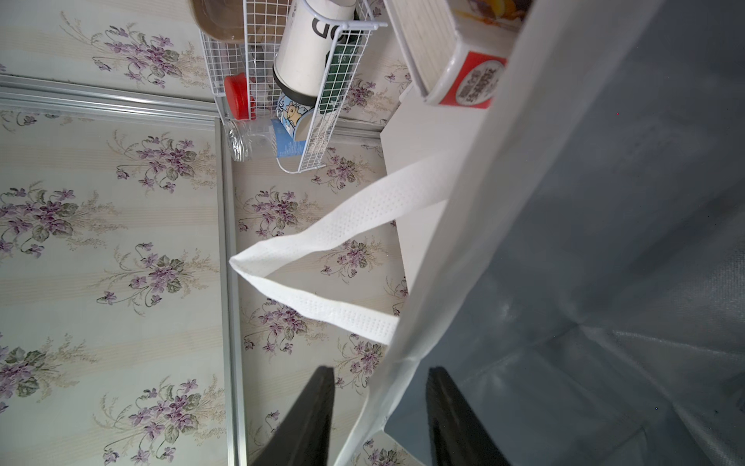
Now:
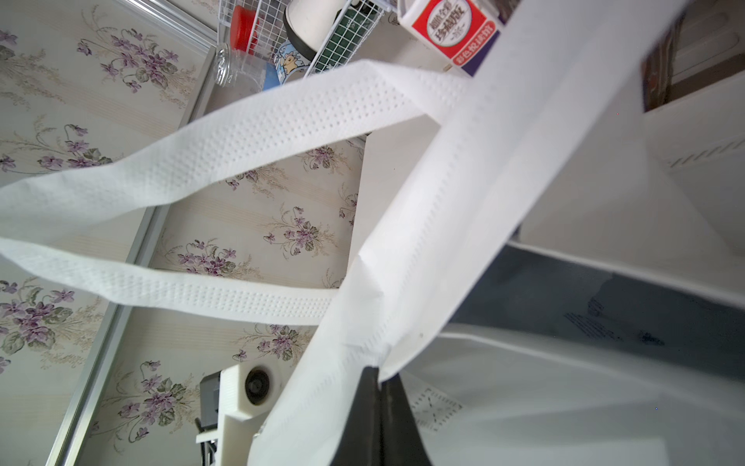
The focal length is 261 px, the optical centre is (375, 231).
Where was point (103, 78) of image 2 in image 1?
[145, 192]
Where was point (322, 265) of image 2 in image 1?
[380, 275]
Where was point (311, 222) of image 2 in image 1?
[356, 240]
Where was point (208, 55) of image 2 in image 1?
[216, 127]
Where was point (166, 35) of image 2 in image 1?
[175, 127]
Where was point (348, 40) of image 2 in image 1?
[343, 73]
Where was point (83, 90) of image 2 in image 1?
[135, 210]
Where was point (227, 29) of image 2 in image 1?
[223, 99]
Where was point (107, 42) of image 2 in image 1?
[136, 158]
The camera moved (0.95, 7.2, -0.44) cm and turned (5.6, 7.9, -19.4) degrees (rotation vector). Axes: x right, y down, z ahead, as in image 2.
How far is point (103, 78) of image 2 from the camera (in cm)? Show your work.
Same point in image 1: (145, 192)
Lens distortion: small, but non-square pixels can throw off triangulation
Depth by eye ≈ 46.8 cm
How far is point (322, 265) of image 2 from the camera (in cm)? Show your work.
Same point in image 1: (380, 275)
Lens distortion: small
Corrected for the turn = (380, 275) rotated by (-5.6, -7.9, 19.4) degrees = (324, 295)
Parallax in y = 295 − 265 = 30 px
Pixels from centre = 295 − 231 = 64 px
Depth = (focal length × move down − pixels from centre × move ahead) / parallax = (261 × 7.2 − 64 × (-0.44)) / 30 = (1879.2 − (-28.16)) / 30 = 1907.36 / 30 = 63.6 cm
